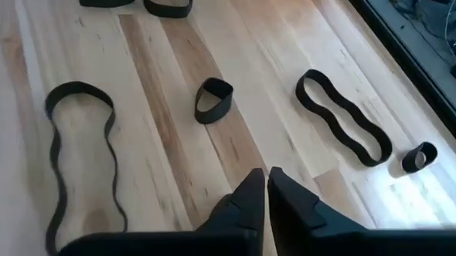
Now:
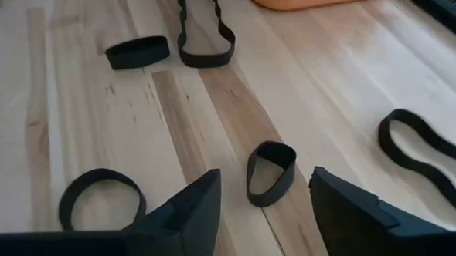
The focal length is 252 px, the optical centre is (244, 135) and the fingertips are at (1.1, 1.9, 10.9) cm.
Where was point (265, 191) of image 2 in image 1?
[206, 110]
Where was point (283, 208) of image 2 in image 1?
[221, 128]
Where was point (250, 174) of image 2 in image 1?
[197, 100]
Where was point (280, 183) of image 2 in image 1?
[219, 108]
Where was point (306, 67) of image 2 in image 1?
[251, 31]
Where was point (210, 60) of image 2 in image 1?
[170, 11]
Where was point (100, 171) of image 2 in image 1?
[76, 84]
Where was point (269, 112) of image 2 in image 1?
[216, 59]
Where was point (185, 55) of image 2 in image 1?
[149, 2]
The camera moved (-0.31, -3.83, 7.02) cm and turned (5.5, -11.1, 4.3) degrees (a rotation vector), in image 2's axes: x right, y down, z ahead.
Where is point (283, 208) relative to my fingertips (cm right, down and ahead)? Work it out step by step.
Same point in image 1: (221, 128)
Lens distortion: small
With the camera's turn undone = (221, 128) rotated by (-5.5, 11.1, -4.3) degrees = (270, 152)
Disparity in y = 152 - 208 = -56 px
Pixels from centre = 152 - 135 = 17 px
Depth = (focal length * move down - pixels from centre * move ahead) / disparity = (252 * (-3.83) - 17 * 7.02) / (-56) = (-965.16 - 119.34) / (-56) = -1084.5 / (-56) = 19.4 cm
Right of the camera = (x - centre x) * depth / focal length = (283 - 244) * 19.4 / 252 = 3.0 cm
Down from the camera = (y - centre y) * depth / focal length = (208 - 135) * 19.4 / 252 = 5.6 cm
From the fingertips = (right, down, depth) - fingertips = (3.0, 5.6, 19.4) - (1.1, 1.9, 10.9) = (1.9, 3.7, 8.5) cm
Would the fingertips close on that exact spot? no
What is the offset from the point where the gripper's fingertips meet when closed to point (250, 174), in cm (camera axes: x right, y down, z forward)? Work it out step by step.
Same point in image 1: (197, 100)
Lens distortion: small
With the camera's turn undone = (197, 100) rotated by (-5.5, 11.1, -4.3) degrees = (245, 127)
Disparity in y = 127 - 174 = -47 px
Pixels from centre = 127 - 135 = -8 px
Depth = (focal length * move down - pixels from centre * move ahead) / disparity = (252 * (-3.83) - (-8) * 7.02) / (-47) = (-965.16 - (-56.16)) / (-47) = -909 / (-47) = 19.3 cm
Right of the camera = (x - centre x) * depth / focal length = (250 - 244) * 19.3 / 252 = 0.5 cm
Down from the camera = (y - centre y) * depth / focal length = (174 - 135) * 19.3 / 252 = 3.0 cm
From the fingertips = (right, down, depth) - fingertips = (0.5, 3.0, 19.3) - (1.1, 1.9, 10.9) = (-0.6, 1.1, 8.4) cm
Would the fingertips close on that exact spot? no
